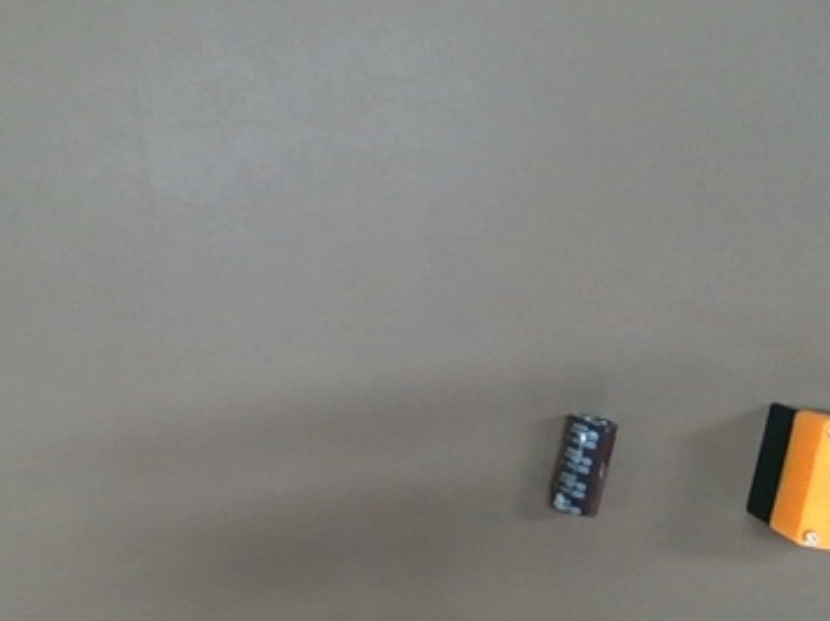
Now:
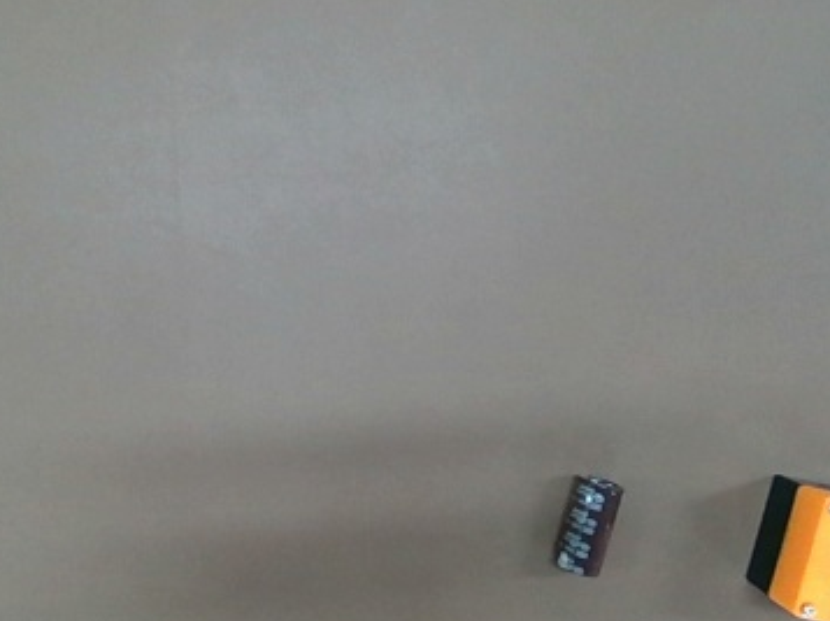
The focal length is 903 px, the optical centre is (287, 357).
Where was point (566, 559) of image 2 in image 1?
[562, 500]
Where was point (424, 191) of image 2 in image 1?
[398, 130]
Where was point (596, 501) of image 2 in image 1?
[590, 439]
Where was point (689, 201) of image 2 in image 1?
[672, 124]
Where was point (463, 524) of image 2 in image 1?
[456, 470]
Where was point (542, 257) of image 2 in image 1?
[523, 191]
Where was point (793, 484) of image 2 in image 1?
[791, 411]
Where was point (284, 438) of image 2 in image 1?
[268, 393]
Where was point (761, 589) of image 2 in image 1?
[762, 519]
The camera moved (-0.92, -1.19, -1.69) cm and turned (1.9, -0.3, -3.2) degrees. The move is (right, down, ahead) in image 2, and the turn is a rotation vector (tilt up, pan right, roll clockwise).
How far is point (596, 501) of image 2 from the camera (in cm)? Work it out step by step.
In image 1: (590, 439)
Lens distortion: small
With the camera's turn undone = (590, 439) rotated by (-1.9, 0.3, 3.2) degrees = (591, 486)
Disparity in y = 486 − 501 = -15 px
Pixels from centre = 486 − 357 = 129 px
Depth = (focal length × move down − pixels from centre × move ahead) ÷ disparity = (903 × (-1.19) − 129 × (-1.69)) ÷ (-15) = (-1074.57 − (-218.01)) ÷ (-15) = -856.56 ÷ (-15) = 57.1 cm
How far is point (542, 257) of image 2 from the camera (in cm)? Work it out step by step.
In image 1: (523, 191)
Lens distortion: small
With the camera's turn undone = (523, 191) rotated by (-1.9, 0.3, 3.2) degrees = (535, 235)
Disparity in y = 235 − 257 = -22 px
Pixels from centre = 235 − 357 = -122 px
Depth = (focal length × move down − pixels from centre × move ahead) ÷ disparity = (903 × (-1.19) − (-122) × (-1.69)) ÷ (-22) = (-1074.57 − 206.18) ÷ (-22) = -1280.75 ÷ (-22) = 58.2 cm
